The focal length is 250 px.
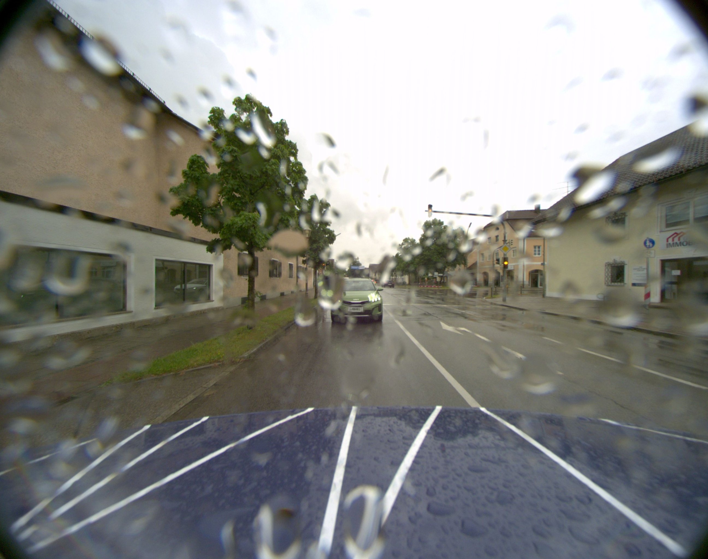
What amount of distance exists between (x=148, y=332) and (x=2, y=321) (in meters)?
3.35

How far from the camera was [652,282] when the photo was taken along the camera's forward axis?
41.2 ft

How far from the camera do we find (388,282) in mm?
42265

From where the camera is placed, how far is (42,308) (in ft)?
24.2

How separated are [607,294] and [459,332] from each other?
14.2 metres

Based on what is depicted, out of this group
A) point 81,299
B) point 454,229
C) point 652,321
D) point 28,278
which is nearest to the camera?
point 28,278

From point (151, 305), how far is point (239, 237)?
442 cm

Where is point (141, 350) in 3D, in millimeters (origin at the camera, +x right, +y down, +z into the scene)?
(-4892, 1549, 5682)

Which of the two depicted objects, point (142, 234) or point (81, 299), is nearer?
point (142, 234)

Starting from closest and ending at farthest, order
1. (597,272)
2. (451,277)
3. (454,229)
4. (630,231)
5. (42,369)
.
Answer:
(42,369) < (630,231) < (597,272) < (454,229) < (451,277)

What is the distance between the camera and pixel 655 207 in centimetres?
1244

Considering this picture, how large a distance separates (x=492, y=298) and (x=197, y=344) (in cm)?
2042

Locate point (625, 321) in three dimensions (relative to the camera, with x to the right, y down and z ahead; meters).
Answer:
(10.11, 1.47, 9.31)

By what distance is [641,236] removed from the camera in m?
13.1

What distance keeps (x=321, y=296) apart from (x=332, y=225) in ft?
18.8

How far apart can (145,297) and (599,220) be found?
23274mm

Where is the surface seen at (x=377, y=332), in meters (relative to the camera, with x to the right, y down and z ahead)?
(0.69, 1.52, 7.57)

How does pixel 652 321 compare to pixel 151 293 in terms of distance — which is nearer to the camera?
pixel 151 293

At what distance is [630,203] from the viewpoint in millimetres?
13653

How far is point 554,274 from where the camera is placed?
750 inches

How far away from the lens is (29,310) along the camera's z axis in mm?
7066

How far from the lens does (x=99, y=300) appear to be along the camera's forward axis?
890cm
